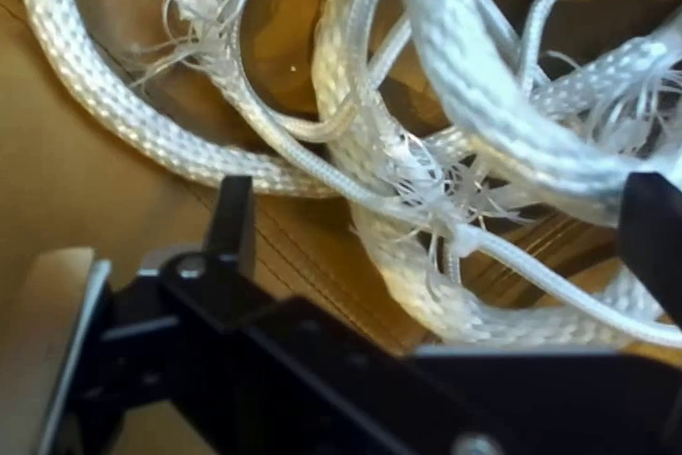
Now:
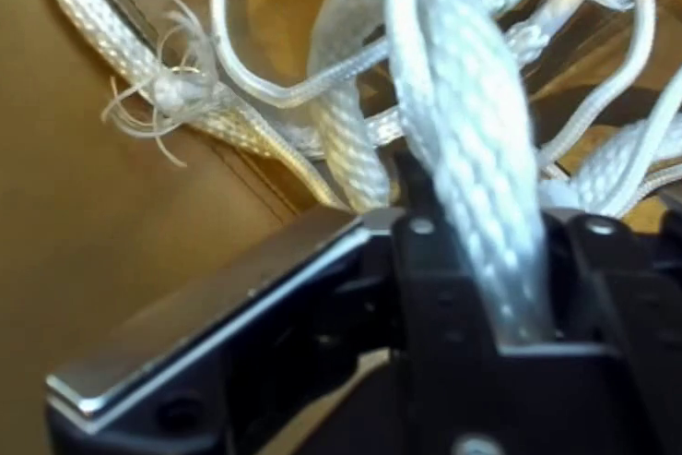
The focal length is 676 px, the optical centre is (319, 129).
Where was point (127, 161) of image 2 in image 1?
hidden
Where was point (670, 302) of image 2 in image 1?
on the gripper
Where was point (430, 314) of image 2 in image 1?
on the gripper
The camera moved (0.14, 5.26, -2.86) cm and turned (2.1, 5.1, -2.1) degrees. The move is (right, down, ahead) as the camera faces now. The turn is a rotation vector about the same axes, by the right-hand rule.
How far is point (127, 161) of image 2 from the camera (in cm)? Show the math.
Same point in image 1: hidden, so can't triangulate
Depth ~ 23.0 cm
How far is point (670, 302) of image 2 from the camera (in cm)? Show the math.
Same point in image 1: it moves with the camera, so can't triangulate
Depth ~ 9.7 cm
